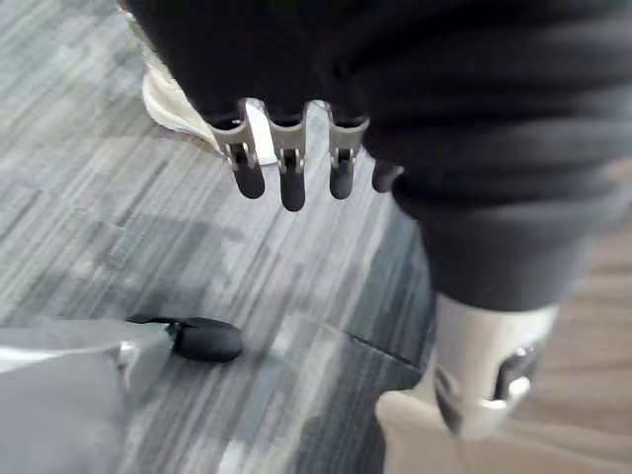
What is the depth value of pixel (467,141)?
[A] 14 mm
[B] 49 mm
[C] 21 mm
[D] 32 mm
B
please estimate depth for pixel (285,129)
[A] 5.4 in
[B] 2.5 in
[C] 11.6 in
A
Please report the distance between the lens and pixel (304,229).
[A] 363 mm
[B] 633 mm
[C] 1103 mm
B
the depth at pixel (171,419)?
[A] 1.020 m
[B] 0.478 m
B
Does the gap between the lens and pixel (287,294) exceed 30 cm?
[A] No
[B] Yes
B
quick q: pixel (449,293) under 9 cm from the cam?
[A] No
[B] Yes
B
